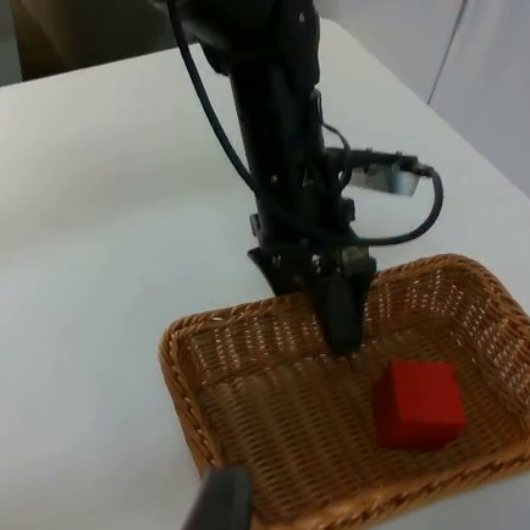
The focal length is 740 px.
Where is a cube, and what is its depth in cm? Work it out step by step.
Pixel: (418, 403)
Edge pixels: (373, 405), (463, 405)
Apparent size = 463 − 373 = 90 px
Physical size ≈ 6.9 cm
Depth = focal length × physical size / apparent size = 740 × 6.9 / 90 = 56.7 cm
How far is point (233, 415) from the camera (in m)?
0.585
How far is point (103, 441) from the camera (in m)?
0.572
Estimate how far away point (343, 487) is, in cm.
55.5
